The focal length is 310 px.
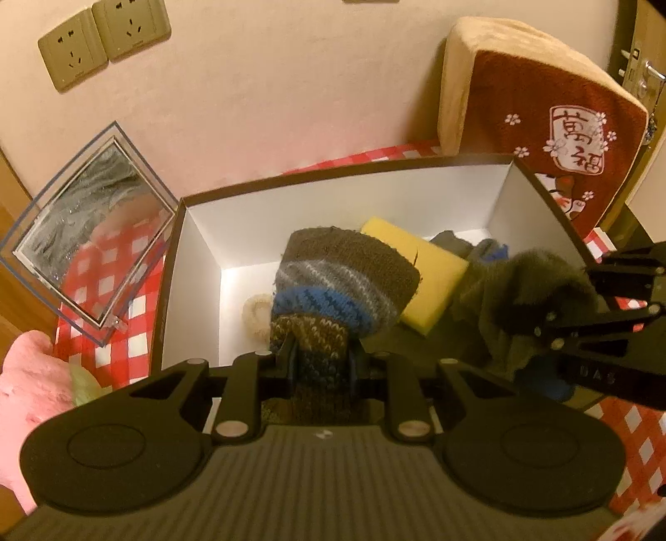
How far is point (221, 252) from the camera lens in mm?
328

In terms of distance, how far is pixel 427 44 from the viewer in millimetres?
357

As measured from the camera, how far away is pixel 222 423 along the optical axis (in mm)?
62

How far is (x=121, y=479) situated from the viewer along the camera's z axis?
0.04 meters

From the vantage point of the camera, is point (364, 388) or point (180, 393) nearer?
point (180, 393)

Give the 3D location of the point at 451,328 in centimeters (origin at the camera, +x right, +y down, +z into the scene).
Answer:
(10.9, 5.4, 24.4)

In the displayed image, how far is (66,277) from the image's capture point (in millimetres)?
256

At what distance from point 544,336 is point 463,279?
0.11m

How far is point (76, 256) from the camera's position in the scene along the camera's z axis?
0.877ft

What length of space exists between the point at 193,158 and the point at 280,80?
164mm

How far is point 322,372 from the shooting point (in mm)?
125

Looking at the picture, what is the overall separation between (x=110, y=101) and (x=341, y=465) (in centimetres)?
44.1

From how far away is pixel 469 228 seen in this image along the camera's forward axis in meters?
0.35

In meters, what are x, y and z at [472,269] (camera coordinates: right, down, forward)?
(0.126, 0.004, 0.242)

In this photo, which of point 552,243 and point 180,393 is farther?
point 552,243

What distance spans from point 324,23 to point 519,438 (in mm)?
432

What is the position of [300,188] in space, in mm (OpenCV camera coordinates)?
(-21, -70, 275)

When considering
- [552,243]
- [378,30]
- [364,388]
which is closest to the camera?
[364,388]

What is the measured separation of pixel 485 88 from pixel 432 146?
24.6cm

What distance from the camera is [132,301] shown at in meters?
0.34

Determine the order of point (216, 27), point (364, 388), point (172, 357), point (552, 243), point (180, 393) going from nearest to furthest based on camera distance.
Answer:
point (180, 393), point (364, 388), point (172, 357), point (552, 243), point (216, 27)

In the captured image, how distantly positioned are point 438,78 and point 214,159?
370 mm
